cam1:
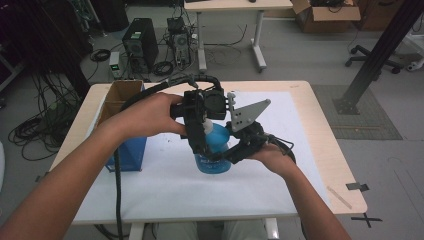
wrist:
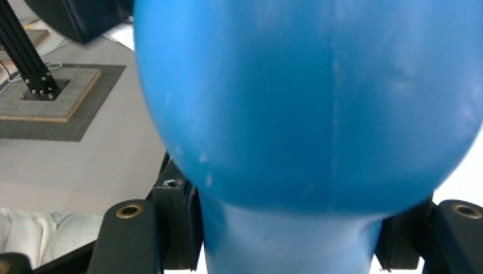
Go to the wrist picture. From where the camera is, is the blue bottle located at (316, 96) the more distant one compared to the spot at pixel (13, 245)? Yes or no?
no
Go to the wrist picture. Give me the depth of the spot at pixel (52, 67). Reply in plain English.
The camera sees the spot at pixel (52, 67) at a depth of 165.9 centimetres.
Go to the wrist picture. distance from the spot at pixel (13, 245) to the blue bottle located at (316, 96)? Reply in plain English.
The distance separating the spot at pixel (13, 245) and the blue bottle located at (316, 96) is roughly 47.0 centimetres.
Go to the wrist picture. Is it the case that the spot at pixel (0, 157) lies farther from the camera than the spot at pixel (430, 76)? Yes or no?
yes
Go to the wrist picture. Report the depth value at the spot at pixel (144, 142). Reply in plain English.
The picture puts the spot at pixel (144, 142) at a depth of 127.7 centimetres.
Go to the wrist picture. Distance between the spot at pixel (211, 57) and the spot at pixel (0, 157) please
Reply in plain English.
Between the spot at pixel (211, 57) and the spot at pixel (0, 157), the distance is 154.7 centimetres.
